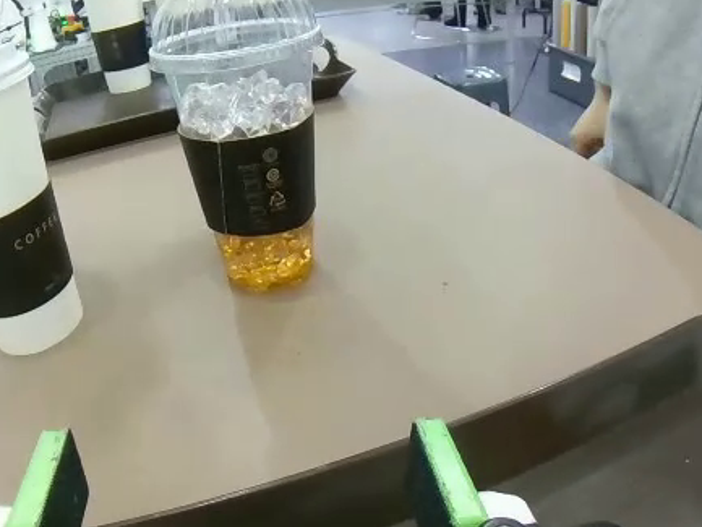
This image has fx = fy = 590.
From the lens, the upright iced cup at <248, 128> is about 283 mm away.
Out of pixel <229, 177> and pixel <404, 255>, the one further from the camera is pixel <404, 255>.
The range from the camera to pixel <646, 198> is 415 mm.
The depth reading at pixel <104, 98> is 729 mm.
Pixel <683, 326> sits 249 mm from the camera.
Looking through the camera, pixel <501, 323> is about 308 mm away.
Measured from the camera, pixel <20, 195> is 262 mm away.
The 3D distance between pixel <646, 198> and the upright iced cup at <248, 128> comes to 309 mm.
